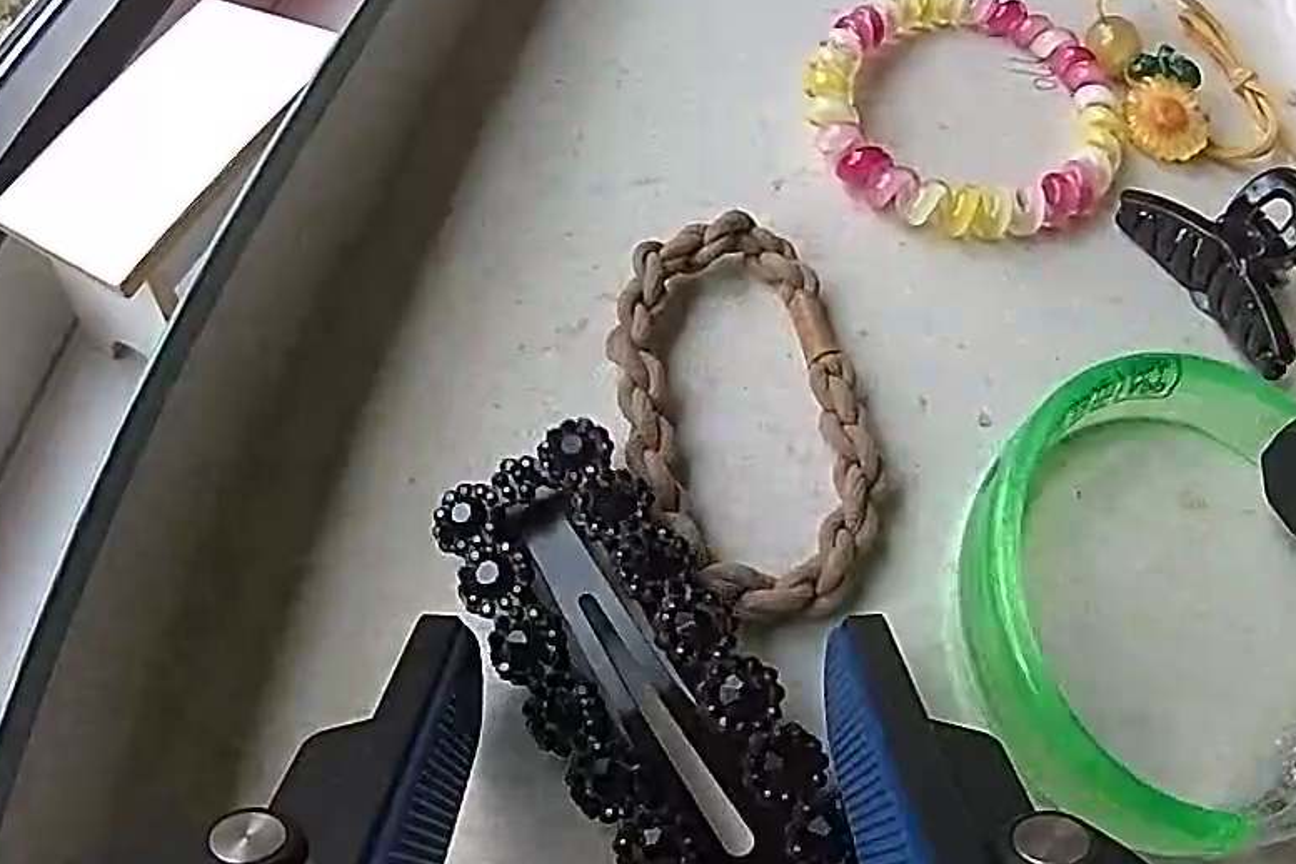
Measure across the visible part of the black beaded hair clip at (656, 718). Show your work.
Physical span ≈ 2.8 cm
Opposite edges: (566, 778), (751, 657)
Apparent span = √((751 - 566)² + (778 - 657)²) = 221 px
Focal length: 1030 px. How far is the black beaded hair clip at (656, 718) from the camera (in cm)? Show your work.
Depth = focal length · physical span / apparent span = 1030 · 2.8 / 221 = 13.0 cm
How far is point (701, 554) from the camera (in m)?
0.138
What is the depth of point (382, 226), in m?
0.171
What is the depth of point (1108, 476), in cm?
15.0
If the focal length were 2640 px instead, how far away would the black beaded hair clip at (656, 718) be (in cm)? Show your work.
Depth = focal length · physical span / apparent span = 2640 · 2.8 / 221 = 33.4 cm
